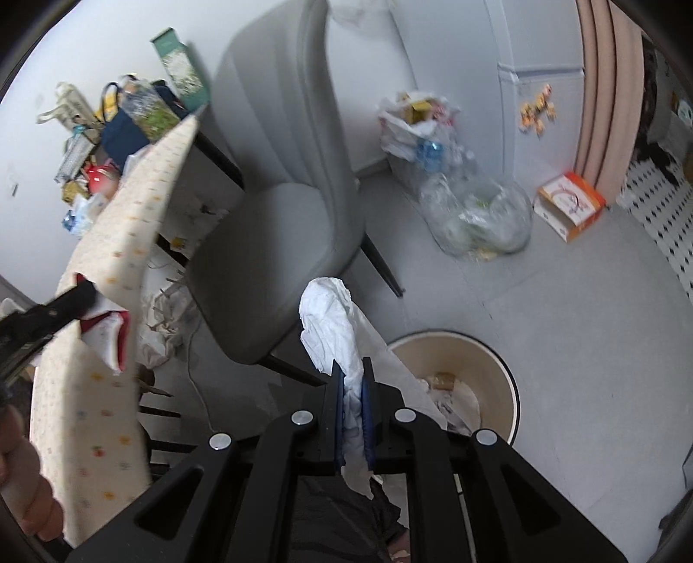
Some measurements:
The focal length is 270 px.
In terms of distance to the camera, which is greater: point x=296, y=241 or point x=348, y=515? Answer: point x=296, y=241
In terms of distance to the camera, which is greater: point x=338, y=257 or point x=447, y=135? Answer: point x=447, y=135
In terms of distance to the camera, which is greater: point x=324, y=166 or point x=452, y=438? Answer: point x=324, y=166
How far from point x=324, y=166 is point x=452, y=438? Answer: approximately 38.2 cm
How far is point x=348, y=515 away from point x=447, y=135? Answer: approximately 99.2 cm
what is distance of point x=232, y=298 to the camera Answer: approximately 52.1 cm
